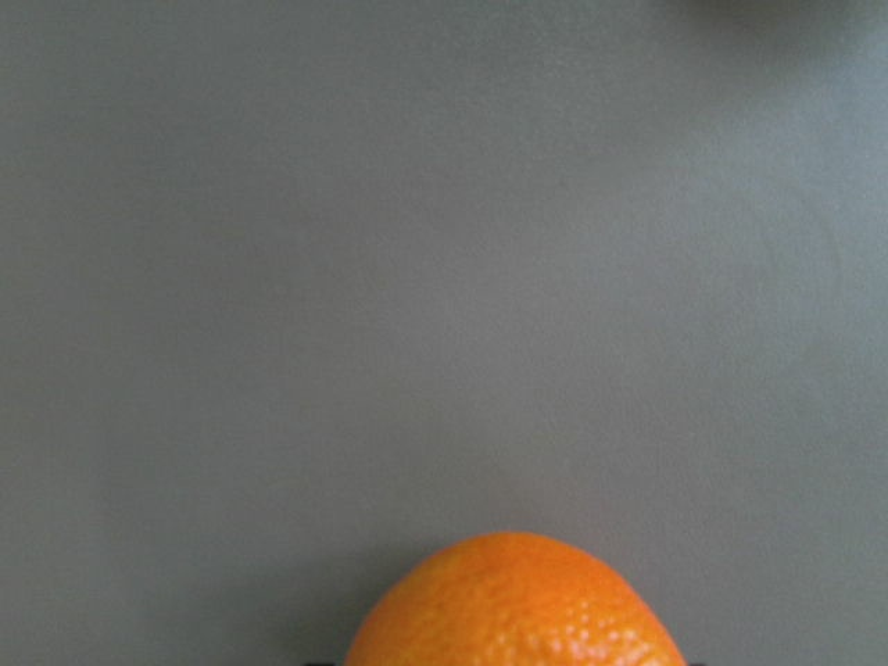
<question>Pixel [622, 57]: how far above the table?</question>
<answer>0 mm</answer>
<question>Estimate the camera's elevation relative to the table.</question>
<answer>162 mm</answer>
